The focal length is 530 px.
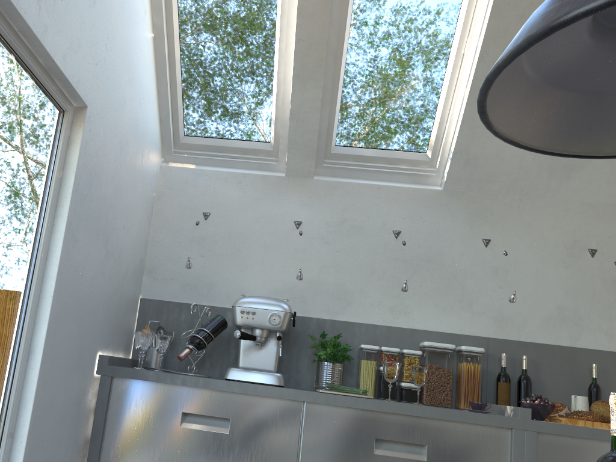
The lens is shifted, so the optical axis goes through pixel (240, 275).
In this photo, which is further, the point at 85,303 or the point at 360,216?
the point at 360,216

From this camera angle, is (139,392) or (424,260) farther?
(424,260)

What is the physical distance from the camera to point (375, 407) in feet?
8.18

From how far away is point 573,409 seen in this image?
2679mm

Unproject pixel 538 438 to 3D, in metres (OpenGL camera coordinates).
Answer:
(1.36, -0.75, -2.43)

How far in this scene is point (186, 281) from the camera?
10.7ft

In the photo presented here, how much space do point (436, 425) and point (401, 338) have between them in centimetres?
70

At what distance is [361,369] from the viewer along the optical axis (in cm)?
295

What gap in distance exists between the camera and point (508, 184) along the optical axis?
3.18m

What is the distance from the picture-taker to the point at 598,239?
10.2 ft

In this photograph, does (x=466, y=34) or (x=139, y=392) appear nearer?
(x=139, y=392)

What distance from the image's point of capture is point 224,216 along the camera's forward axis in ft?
10.9

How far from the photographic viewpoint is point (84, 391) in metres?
2.52

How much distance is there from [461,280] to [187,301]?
65.1 inches

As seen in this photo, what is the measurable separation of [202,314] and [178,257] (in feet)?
1.65

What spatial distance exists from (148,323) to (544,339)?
231 cm

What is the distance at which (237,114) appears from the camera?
11.0 ft

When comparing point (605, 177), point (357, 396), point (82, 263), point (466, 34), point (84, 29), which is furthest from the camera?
point (605, 177)

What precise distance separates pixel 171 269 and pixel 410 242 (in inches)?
58.5

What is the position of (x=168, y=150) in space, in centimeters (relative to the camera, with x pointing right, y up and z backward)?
(-48, 82, -346)

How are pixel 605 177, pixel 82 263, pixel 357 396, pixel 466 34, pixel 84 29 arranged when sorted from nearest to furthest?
1. pixel 84 29
2. pixel 82 263
3. pixel 357 396
4. pixel 466 34
5. pixel 605 177

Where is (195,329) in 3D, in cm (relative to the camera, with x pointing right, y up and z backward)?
(-27, -30, -293)

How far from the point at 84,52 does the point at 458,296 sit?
7.83 feet
